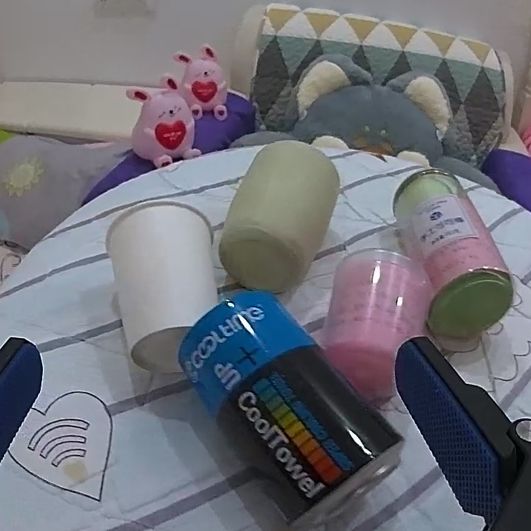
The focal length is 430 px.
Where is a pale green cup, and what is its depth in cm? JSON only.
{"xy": [280, 216], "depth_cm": 27.8}
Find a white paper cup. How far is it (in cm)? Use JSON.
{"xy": [160, 282], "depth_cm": 22.9}
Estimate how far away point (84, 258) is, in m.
0.32
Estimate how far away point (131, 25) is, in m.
1.30
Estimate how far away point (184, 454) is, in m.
0.20
